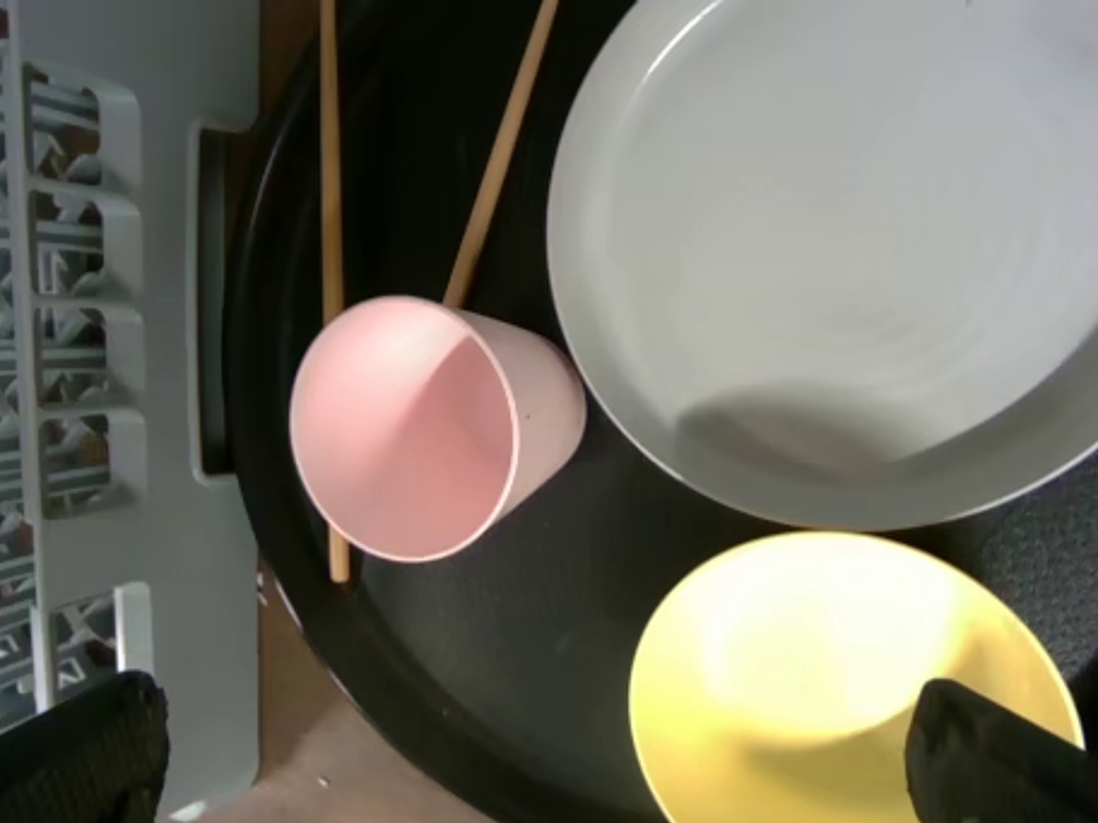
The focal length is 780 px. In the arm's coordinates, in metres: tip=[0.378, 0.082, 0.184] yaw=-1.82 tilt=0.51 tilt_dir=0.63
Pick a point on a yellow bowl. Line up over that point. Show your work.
Yellow bowl: pixel (798, 638)
Where the gripper would land: (752, 481)
Offset right in the picture ≈ 0.017 m
Offset up in the picture ≈ -0.054 m
Picture right, in the arm's axes = (cos(yaw), sin(yaw)) = (cos(-1.82), sin(-1.82)) = (-0.247, -0.969)
Picture up, in the arm's axes = (-sin(yaw), cos(yaw)) = (0.969, -0.247)
Move = offset right × picture right + offset up × picture up = 0.017 × (-0.247, -0.969) + (-0.054) × (0.969, -0.247) = (-0.057, -0.003) m
New position = tip + move = (0.378, 0.082) + (-0.057, -0.003) = (0.321, 0.079) m
Length of the move = √((-0.057)² + (-0.003)²) = 0.057 m
Lined up before the move (within 0.02 m)? 0.057 ≥ 0.02, so no
